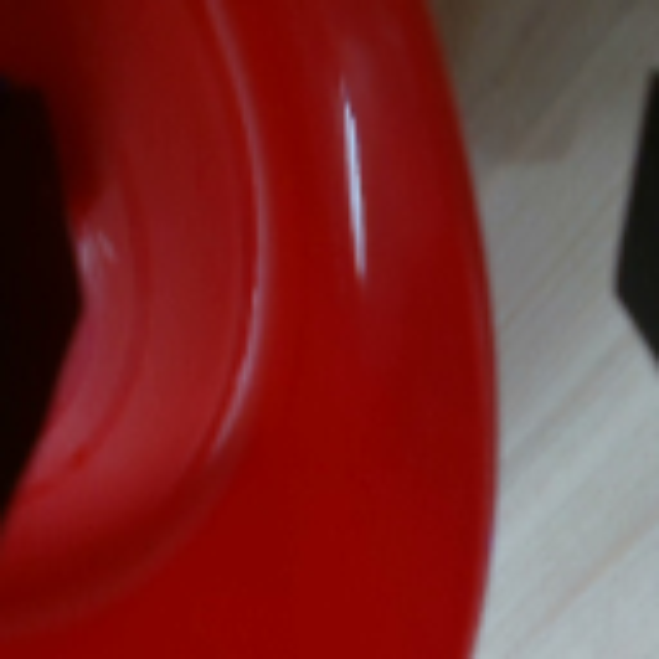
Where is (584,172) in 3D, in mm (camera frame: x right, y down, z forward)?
(38, -17, 96)

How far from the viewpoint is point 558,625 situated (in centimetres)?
13.0

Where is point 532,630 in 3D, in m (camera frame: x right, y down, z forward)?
(0.041, 0.046, 0.130)

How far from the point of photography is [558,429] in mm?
112

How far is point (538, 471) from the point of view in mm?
115

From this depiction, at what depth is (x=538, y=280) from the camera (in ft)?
0.33

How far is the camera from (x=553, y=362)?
10.6 cm

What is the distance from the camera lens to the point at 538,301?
0.10 meters

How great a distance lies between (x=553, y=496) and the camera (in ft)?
0.39

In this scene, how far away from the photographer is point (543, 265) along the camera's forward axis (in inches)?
3.92

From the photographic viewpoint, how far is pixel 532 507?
11.8cm
